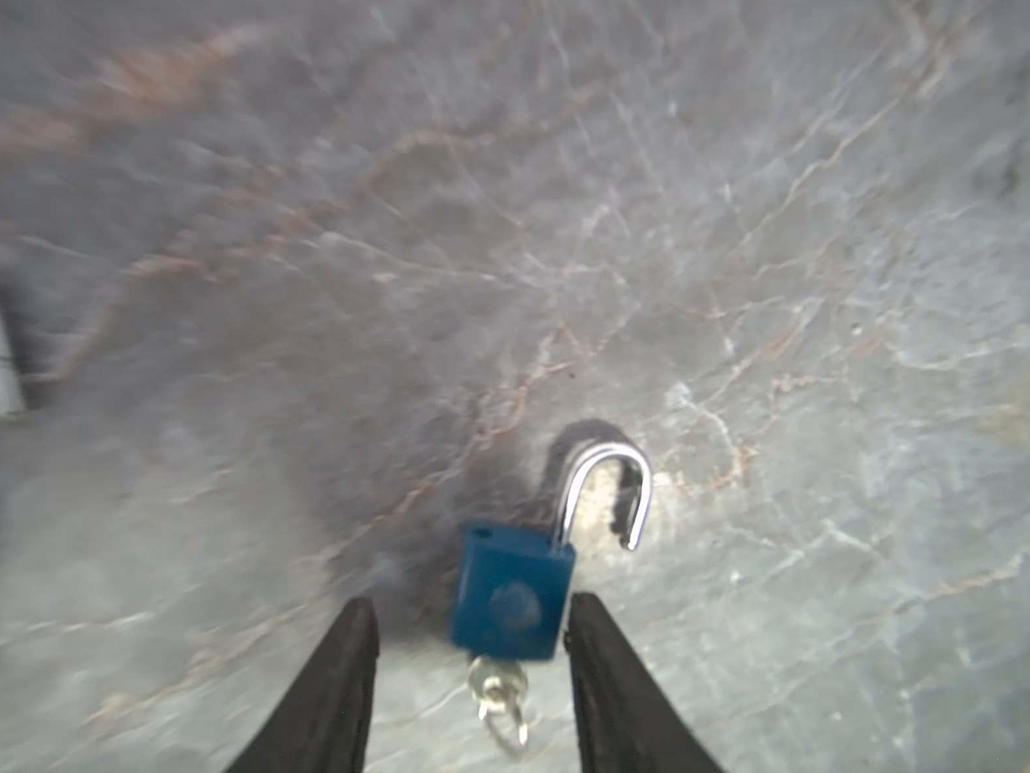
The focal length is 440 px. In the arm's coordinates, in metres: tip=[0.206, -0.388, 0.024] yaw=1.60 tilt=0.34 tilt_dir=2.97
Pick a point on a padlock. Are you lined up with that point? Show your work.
Padlock: pixel (518, 564)
Where the gripper would land: (458, 611)
Gap right in the image ≈ 0.013 m
Gap up in the image ≈ 0.012 m
Image right, in the arm's axes = (cos(yaw), sin(yaw)) = (cos(1.60), sin(1.60)) = (-0.029, 1.000)
Image up, in the arm's axes = (-sin(yaw), cos(yaw)) = (-1.000, -0.029)
Move = gap right · image right + gap up · image up = 0.013 · (-0.029, 1.000) + 0.012 · (-1.000, -0.029) = (-0.012, 0.013) m
New position = tip + move = (0.206, -0.388) + (-0.012, 0.013) = (0.194, -0.375) m
Length of the move = √((-0.012)² + 0.013²) = 0.018 m
Lined up (within 0.02 m)? 0.018 < 0.02, so yes
